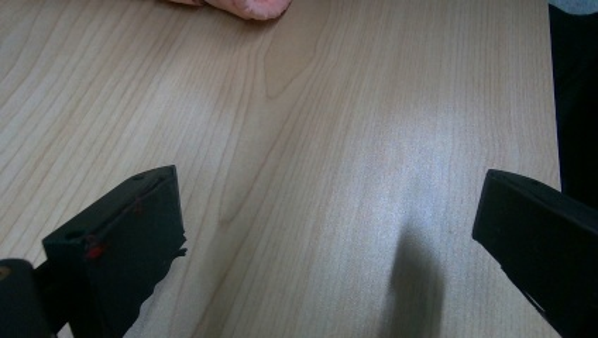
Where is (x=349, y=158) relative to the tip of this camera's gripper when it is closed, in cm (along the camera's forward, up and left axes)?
(1.2, 1.2, -1.1)

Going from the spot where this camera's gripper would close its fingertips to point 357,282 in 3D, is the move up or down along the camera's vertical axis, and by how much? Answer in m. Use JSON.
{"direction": "down", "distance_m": 0.032}

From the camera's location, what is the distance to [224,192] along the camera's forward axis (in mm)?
118

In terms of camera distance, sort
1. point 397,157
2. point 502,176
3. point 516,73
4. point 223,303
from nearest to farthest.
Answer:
point 502,176 → point 223,303 → point 397,157 → point 516,73

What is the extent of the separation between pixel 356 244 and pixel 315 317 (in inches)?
1.14

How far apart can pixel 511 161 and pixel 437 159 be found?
0.032 metres

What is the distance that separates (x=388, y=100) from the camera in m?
0.138

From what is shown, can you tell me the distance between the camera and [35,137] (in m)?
0.125

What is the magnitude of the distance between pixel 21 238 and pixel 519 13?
0.251m

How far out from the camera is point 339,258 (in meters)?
0.110

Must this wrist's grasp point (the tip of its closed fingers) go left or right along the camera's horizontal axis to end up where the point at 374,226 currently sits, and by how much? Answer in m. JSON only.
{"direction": "right", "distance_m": 0.019}

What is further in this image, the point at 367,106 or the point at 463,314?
the point at 367,106

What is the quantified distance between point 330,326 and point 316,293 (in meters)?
0.011

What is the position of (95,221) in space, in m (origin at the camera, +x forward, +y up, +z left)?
(0.059, -0.010, 0.039)

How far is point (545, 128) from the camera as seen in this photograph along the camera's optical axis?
135 millimetres

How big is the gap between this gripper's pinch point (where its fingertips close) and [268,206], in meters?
0.022

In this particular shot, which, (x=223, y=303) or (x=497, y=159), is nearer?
(x=223, y=303)

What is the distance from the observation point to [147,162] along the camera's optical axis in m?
0.122

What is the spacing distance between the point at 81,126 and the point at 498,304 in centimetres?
17.5

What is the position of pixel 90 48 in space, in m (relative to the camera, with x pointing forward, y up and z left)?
(0.144, 0.058, 0.099)

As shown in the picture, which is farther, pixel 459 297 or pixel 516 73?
pixel 516 73

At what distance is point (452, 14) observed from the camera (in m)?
0.162

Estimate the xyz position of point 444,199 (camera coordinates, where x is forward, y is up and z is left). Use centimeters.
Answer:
(12.0, -1.2, -5.7)

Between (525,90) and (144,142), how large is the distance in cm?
17.3

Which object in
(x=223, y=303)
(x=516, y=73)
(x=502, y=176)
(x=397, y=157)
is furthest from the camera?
(x=516, y=73)

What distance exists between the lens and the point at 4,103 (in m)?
0.131

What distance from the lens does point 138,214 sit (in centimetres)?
6.8
